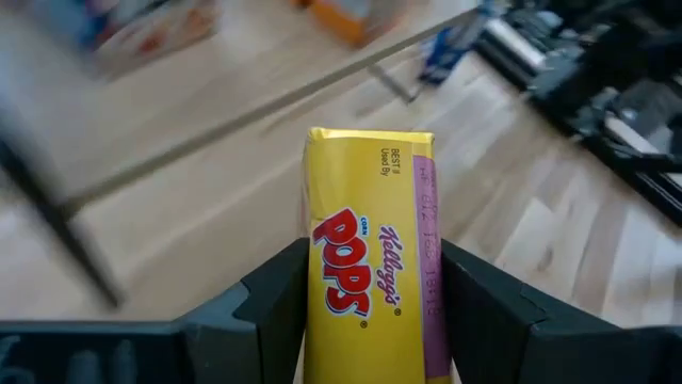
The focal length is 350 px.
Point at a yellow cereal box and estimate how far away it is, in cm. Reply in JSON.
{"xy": [375, 331], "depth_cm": 7.5}
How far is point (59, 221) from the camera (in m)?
0.127
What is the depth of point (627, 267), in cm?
46.2
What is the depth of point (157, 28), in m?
0.158
